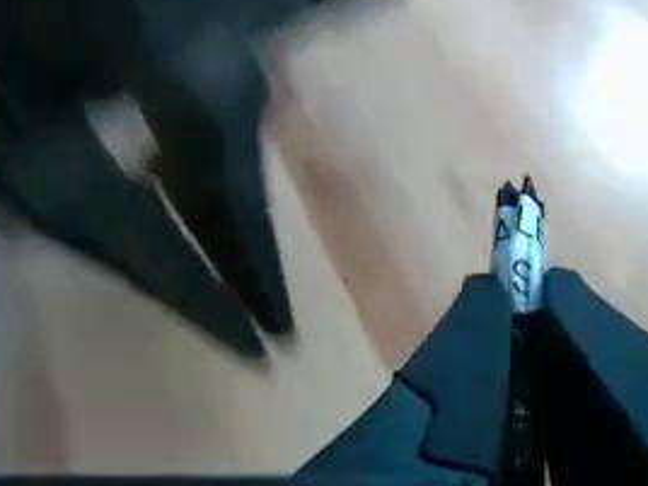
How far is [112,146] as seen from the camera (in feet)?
0.61

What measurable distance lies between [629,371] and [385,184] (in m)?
0.23

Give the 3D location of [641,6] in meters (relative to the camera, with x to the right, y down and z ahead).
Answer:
(0.165, -0.123, 0.380)

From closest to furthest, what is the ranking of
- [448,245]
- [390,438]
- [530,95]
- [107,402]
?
1. [390,438]
2. [107,402]
3. [448,245]
4. [530,95]

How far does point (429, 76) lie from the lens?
13.32 inches

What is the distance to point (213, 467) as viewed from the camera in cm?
24.0

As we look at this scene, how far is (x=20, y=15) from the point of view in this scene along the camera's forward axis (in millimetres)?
170

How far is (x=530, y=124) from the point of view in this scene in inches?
12.83

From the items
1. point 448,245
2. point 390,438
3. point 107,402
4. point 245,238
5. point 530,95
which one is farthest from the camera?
point 530,95

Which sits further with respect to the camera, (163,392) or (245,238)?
(163,392)

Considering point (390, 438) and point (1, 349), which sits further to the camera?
point (1, 349)

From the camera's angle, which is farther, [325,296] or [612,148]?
[612,148]

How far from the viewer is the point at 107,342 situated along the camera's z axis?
0.857ft

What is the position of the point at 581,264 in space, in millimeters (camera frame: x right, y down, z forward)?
(97, 9, 286)

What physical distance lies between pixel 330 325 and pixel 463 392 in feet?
0.65

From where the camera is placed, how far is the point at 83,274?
0.27 m

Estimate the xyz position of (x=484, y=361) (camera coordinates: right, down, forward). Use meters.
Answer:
(0.016, 0.012, 0.076)

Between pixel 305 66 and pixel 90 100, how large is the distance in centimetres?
16.5

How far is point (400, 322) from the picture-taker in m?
0.27

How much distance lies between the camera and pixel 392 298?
0.27 meters

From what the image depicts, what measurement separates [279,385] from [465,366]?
18.3 centimetres

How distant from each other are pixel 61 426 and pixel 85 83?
11.0 centimetres

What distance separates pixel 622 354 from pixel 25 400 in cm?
21.1
